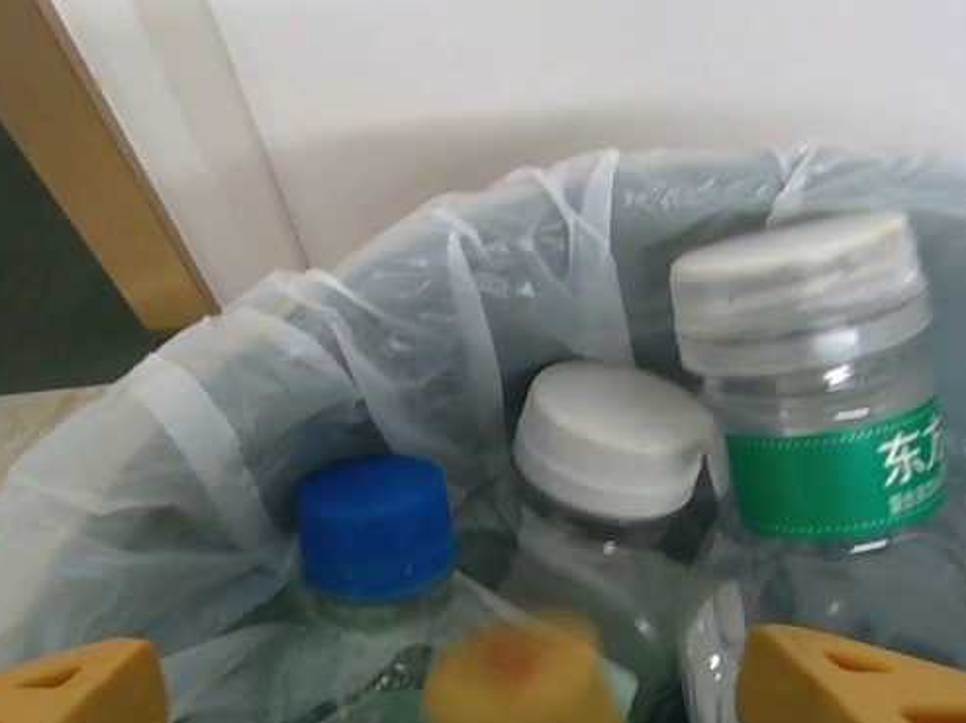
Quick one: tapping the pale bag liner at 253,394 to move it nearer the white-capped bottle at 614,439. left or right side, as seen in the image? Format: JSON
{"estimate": "left"}
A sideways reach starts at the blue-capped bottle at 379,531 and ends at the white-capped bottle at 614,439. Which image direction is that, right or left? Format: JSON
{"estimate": "right"}
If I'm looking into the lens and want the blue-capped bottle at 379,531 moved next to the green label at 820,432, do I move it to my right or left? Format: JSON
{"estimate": "left"}
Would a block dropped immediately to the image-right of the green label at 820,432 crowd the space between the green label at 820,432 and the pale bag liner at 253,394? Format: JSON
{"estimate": "no"}
